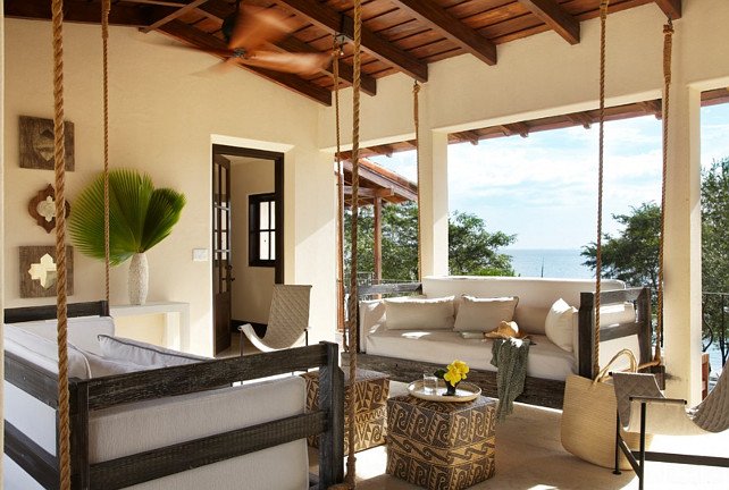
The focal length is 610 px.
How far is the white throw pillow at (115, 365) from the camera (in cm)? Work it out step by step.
Edge pixels: (81, 352), (159, 368)
Actual span ~ 26.4 cm
Span in the image = sqrt((159 - 81)**2 + (368 - 352)**2) = 80 px
Depth = focal length * actual span / span in the image = 610 * 26.4 / 80 = 201.3 cm
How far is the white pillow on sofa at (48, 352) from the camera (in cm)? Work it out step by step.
Edge pixels: (3, 338), (89, 369)
Actual span ~ 30.3 cm
Span in the image = sqrt((89 - 3)**2 + (369 - 338)**2) = 91 px
Depth = focal length * actual span / span in the image = 610 * 30.3 / 91 = 203.1 cm
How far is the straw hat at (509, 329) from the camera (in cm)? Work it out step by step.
Edge pixels: (484, 335), (526, 334)
Actual span ~ 30.3 cm
Span in the image = sqrt((526 - 484)**2 + (335 - 334)**2) = 42 px
Depth = focal length * actual span / span in the image = 610 * 30.3 / 42 = 440.1 cm
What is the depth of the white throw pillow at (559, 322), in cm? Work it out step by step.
Edge pixels: (562, 298), (558, 347)
Actual span ~ 31.8 cm
Span in the image = sqrt((562 - 558)**2 + (347 - 298)**2) = 49 px
Depth = focal length * actual span / span in the image = 610 * 31.8 / 49 = 395.9 cm
